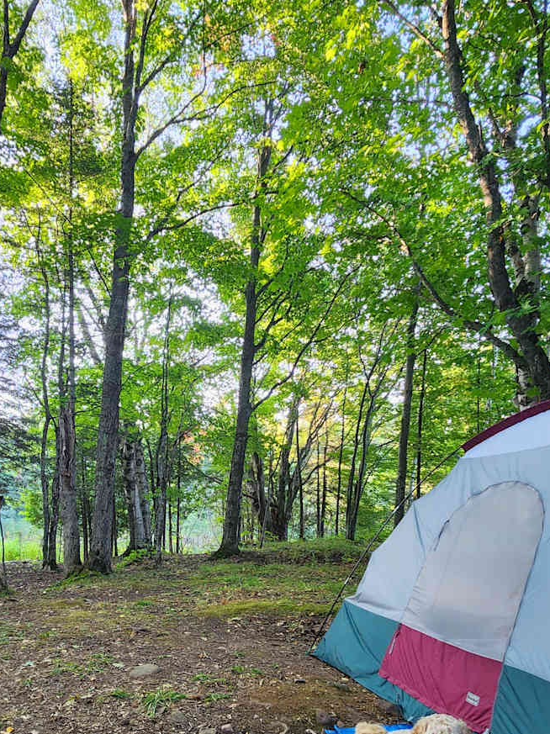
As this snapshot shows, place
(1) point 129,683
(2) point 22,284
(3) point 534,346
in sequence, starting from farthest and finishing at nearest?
1. (2) point 22,284
2. (3) point 534,346
3. (1) point 129,683

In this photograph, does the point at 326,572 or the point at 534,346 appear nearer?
the point at 534,346

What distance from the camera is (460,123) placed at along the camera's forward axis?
8798 mm

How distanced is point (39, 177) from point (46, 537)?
11384 mm

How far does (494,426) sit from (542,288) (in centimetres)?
367

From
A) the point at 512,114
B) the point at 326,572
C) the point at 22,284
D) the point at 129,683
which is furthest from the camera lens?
the point at 22,284

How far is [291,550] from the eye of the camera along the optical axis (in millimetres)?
13756

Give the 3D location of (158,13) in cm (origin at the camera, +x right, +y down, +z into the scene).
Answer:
(-271, -716, 1287)

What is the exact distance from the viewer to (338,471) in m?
26.3

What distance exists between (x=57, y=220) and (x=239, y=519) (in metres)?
9.39

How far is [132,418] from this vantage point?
58.0 ft

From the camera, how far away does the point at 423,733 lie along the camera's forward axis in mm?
2825

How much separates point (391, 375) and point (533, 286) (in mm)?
12974

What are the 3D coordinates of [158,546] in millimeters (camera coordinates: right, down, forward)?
(-3940, 6120, 15898)

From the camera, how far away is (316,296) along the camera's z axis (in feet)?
50.7

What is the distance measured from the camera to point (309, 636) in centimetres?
623

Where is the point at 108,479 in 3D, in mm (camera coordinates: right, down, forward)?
(-3576, 2470, 10218)

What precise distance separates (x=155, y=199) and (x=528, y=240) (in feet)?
27.6

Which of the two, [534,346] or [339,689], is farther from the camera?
[534,346]

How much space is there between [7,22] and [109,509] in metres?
8.92

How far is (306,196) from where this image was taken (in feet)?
35.1

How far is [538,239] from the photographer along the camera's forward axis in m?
7.66
